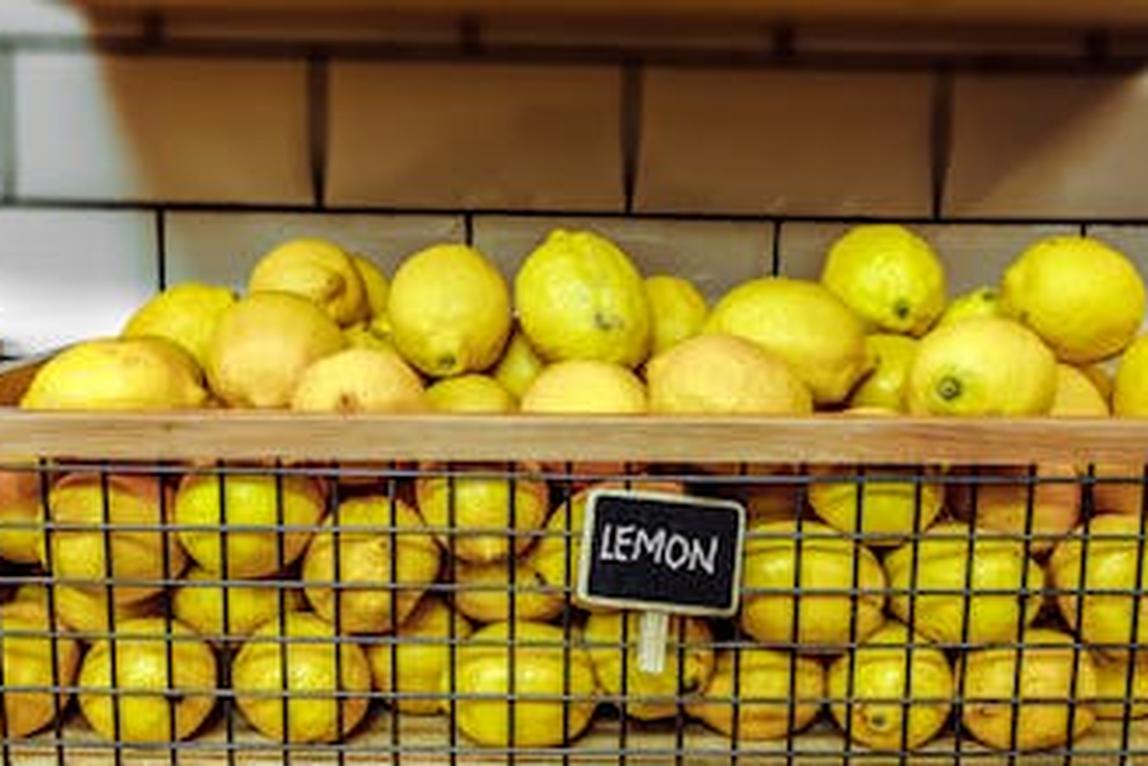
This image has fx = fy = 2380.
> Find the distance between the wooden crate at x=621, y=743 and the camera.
111.1 centimeters.
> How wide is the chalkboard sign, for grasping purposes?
7.0 centimeters.
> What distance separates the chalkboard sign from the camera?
106.4 centimeters.
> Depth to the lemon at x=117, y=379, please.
110.9 centimeters.
